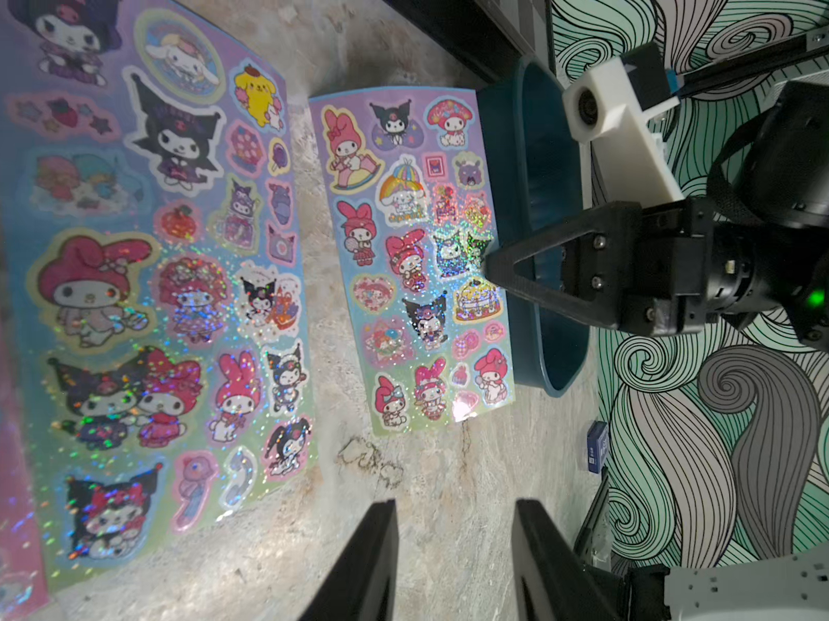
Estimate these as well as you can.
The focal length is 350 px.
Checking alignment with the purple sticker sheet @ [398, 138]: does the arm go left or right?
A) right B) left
B)
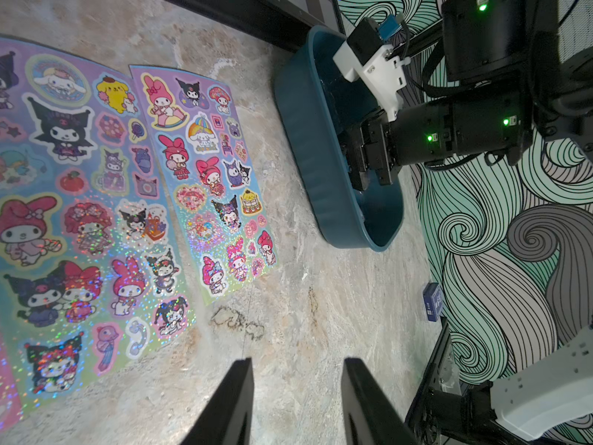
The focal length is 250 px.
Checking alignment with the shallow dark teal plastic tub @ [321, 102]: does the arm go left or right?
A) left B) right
B)
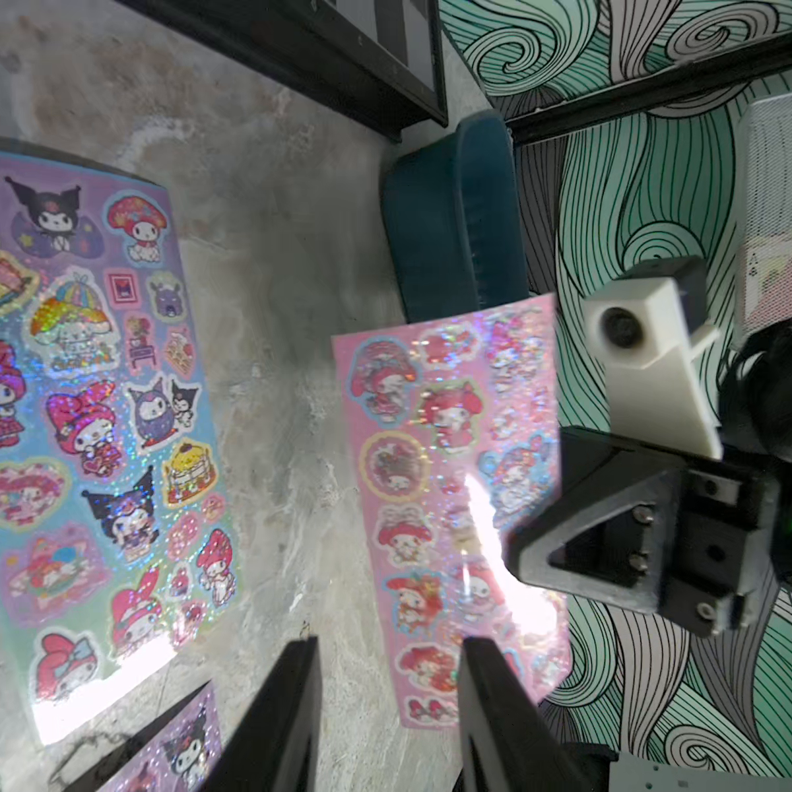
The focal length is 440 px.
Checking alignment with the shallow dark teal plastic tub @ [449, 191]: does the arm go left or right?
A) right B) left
A)
